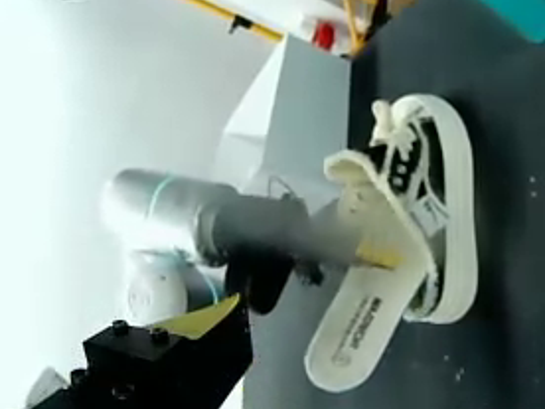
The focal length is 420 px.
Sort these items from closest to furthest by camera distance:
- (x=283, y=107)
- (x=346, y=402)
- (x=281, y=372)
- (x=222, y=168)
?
(x=346, y=402) < (x=283, y=107) < (x=281, y=372) < (x=222, y=168)

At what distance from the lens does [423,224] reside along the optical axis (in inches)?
13.98

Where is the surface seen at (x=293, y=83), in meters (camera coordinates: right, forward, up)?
(0.030, 0.682, 0.200)

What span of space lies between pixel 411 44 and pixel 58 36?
193.1 cm

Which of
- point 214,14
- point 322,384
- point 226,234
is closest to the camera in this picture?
point 322,384

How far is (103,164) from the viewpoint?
5.853 ft

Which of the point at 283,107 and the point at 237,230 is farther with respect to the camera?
the point at 283,107

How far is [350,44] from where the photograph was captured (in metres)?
2.373

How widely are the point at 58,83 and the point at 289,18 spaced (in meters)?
1.428

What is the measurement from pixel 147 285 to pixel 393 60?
1.603 feet

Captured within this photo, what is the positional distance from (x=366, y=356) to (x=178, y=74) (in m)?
1.943

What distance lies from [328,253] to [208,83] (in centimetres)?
182.4

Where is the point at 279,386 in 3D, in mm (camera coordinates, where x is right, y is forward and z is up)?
(-6, 703, -323)

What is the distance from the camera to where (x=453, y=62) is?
46.3cm

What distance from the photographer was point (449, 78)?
46.4 centimetres

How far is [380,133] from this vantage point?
41.7cm

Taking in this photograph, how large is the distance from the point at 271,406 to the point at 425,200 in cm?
53.6

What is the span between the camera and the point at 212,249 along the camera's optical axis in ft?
1.494

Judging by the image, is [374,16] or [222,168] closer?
[222,168]

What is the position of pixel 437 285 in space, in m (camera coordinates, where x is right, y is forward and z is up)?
(0.140, 0.339, -0.073)

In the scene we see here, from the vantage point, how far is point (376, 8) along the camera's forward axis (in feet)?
7.459

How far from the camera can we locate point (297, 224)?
41.1 cm
